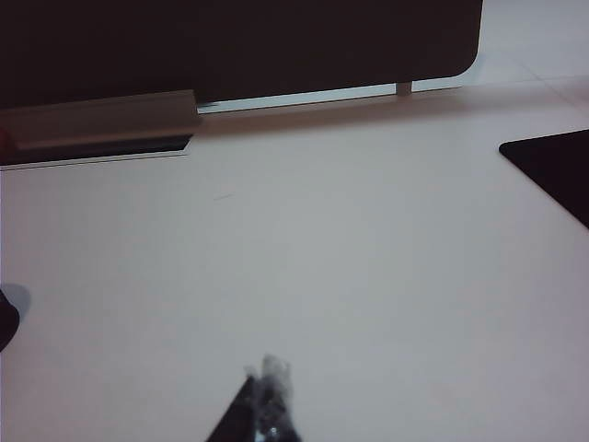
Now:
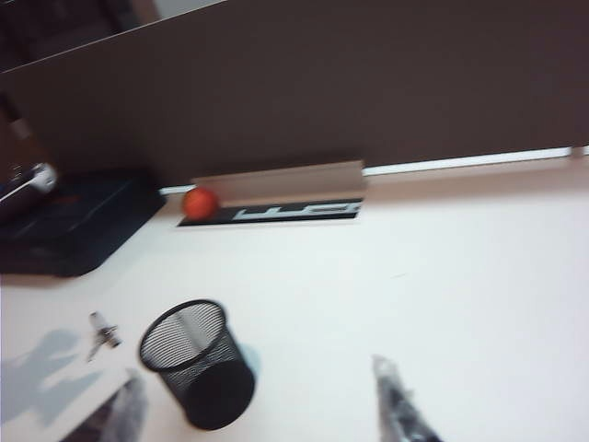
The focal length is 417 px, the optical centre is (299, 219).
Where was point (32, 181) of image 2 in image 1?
out of view
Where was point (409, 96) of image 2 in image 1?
[242, 13]
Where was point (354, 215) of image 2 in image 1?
[182, 148]
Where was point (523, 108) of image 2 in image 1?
[355, 36]
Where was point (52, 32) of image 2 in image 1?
out of view
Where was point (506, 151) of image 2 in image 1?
[342, 85]
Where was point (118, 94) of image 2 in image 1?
out of view
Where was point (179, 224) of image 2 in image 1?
out of view
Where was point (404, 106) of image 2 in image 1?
[237, 26]
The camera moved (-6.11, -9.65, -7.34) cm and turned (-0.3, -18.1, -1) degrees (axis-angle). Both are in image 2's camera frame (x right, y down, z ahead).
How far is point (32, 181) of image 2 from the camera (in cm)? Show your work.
Same point in image 1: out of view, so can't triangulate
Estimated depth ≈ 84.9 cm
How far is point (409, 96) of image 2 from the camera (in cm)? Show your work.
Same point in image 1: (242, 13)
Lens distortion: small
Without the rotation = (242, 13) rotated by (0.3, 18.1, 1) degrees = (379, 9)
Disparity in y = 9 - 96 = -87 px
Pixels from centre = 9 - 219 = -210 px
Depth = (focal length * move down - pixels from centre * move ahead) / disparity = (417 * (-9.65) - (-210) * (-7.34)) / (-87) = (-4024.05 - 1541.4) / (-87) = -5565.45 / (-87) = 64.0 cm
